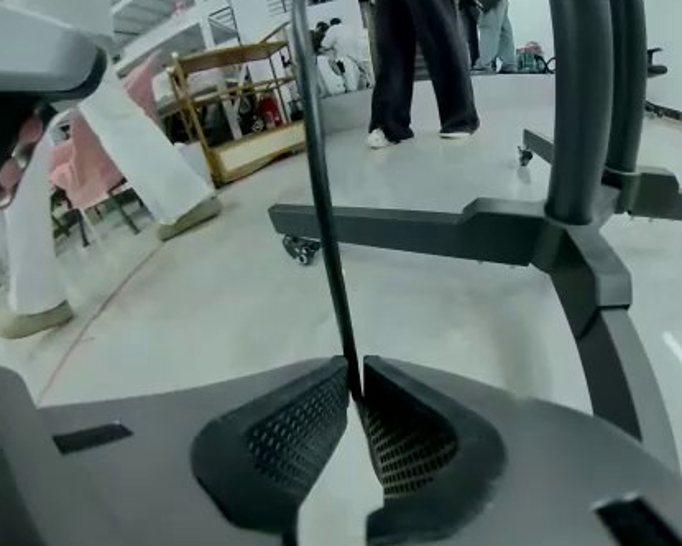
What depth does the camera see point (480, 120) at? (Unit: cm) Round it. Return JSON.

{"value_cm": 127}

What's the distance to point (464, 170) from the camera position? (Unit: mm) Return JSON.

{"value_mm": 679}

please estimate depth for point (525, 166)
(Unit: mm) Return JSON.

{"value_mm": 607}

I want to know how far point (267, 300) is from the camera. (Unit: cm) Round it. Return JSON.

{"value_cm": 43}

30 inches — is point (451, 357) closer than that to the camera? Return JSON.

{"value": true}

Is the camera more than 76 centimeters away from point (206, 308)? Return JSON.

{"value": false}

